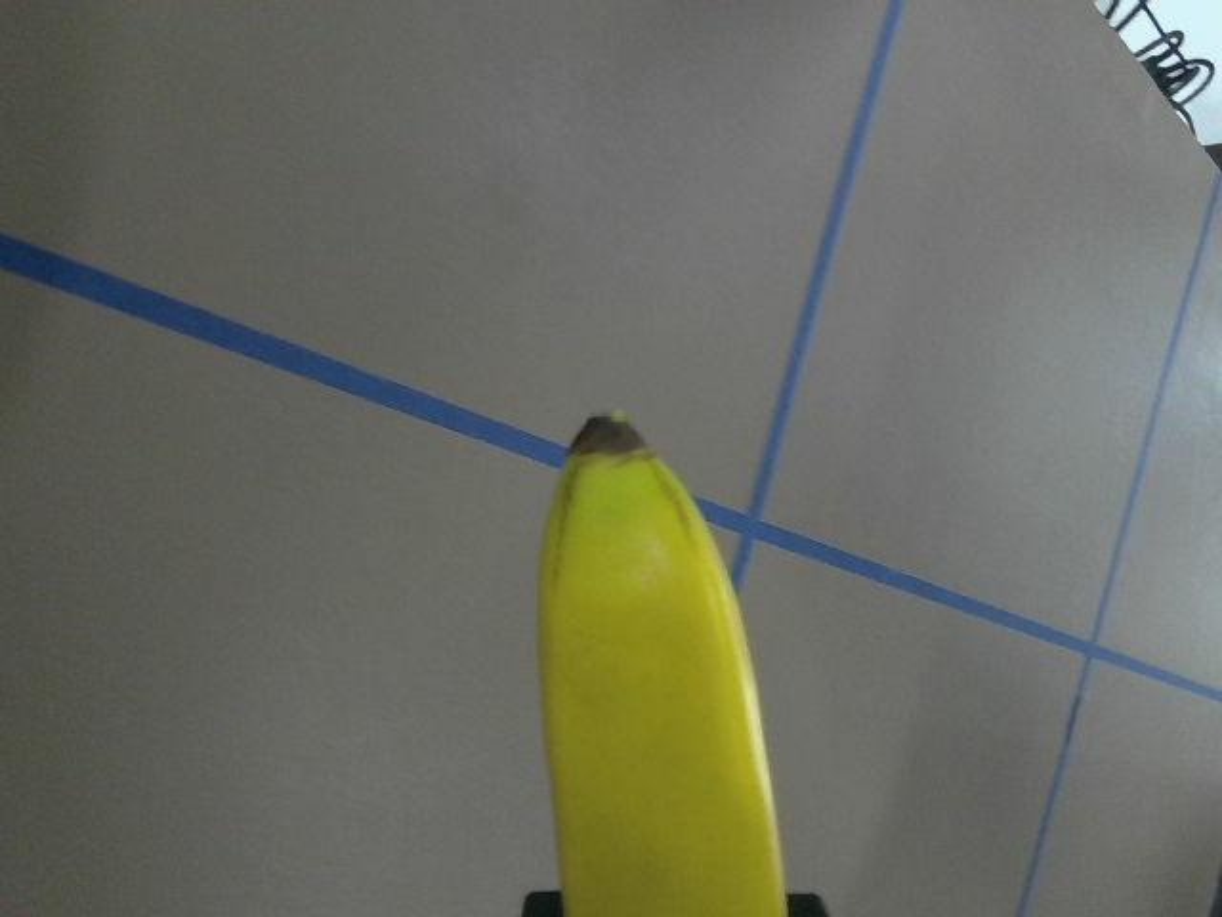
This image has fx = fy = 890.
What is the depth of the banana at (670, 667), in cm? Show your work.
Actual span ≈ 3.5 cm
Edge pixels: (541, 681), (750, 659)
Span in the image = √((750 - 541)² + (681 - 659)²) = 210 px
Distance = focal length × actual span / span in the image = 890 × 3.5 / 210 = 14.8 cm
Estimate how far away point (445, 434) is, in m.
0.345
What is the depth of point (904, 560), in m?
0.499
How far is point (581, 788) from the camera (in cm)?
13.9
